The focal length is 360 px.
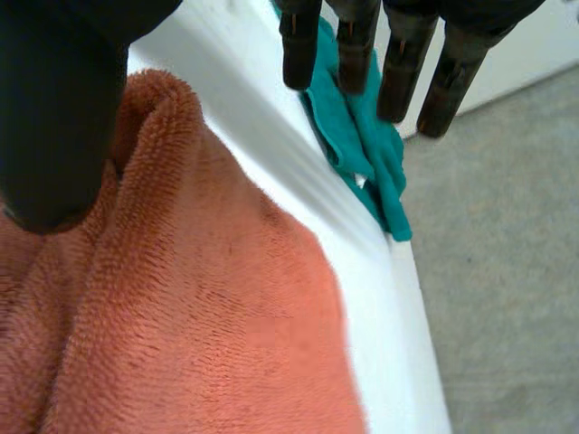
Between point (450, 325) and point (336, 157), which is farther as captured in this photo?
point (450, 325)

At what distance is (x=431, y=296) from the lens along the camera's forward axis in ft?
2.24

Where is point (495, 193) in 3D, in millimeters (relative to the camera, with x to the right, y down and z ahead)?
(417, -42, 707)

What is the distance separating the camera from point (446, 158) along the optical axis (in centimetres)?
81.1

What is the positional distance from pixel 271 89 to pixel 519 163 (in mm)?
571

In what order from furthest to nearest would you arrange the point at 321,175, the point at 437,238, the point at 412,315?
the point at 437,238 > the point at 412,315 > the point at 321,175

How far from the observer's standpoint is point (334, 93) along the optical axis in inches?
20.11

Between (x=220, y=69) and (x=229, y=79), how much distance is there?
1.2cm

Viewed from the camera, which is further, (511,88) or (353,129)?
(511,88)

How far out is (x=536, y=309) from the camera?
574 mm

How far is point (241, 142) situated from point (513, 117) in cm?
71.4

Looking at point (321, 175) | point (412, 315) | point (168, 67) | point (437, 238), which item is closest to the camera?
point (168, 67)

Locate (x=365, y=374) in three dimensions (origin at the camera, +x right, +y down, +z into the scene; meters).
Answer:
(0.079, 0.161, 0.355)

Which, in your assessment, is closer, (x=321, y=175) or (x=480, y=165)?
(x=321, y=175)

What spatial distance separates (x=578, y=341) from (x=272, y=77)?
58.2 centimetres

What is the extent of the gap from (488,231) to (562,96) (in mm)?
328

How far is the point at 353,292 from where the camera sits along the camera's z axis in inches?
15.70

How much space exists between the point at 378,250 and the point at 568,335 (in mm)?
319

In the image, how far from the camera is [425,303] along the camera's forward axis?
0.68m

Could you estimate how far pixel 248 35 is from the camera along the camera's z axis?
1.302 feet

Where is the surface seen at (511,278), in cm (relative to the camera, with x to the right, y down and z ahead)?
(39.3, 11.2, 61.8)

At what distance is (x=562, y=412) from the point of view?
50.1cm

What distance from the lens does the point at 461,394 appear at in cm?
57.8
